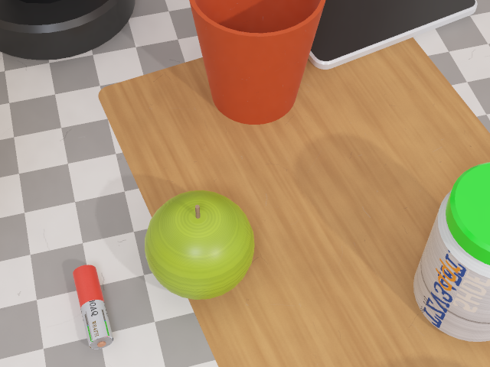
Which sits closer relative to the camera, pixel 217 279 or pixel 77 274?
pixel 217 279

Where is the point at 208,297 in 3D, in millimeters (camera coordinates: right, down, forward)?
(-21, 65, 461)

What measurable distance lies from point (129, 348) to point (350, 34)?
0.966ft

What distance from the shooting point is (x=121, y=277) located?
49.4cm

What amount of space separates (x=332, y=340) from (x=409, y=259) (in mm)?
76

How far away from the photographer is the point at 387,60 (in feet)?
1.991

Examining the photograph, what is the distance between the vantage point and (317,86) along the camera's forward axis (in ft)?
1.937

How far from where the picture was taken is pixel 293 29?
0.485 meters

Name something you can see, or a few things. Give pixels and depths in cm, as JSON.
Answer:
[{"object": "phone", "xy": [377, 26], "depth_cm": 61.7}, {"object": "cup", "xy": [256, 60], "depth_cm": 50.2}]

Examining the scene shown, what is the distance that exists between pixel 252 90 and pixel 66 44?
0.505 feet

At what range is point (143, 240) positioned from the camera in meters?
0.510

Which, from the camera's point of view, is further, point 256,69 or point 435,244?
point 256,69

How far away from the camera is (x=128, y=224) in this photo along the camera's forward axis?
0.517 m

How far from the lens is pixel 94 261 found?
1.644ft

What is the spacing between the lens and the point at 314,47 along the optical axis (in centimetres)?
60.3

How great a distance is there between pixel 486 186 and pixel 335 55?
0.699 ft

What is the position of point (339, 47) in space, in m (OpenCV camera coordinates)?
(0.071, -0.102, 0.603)

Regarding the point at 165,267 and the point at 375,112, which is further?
the point at 375,112
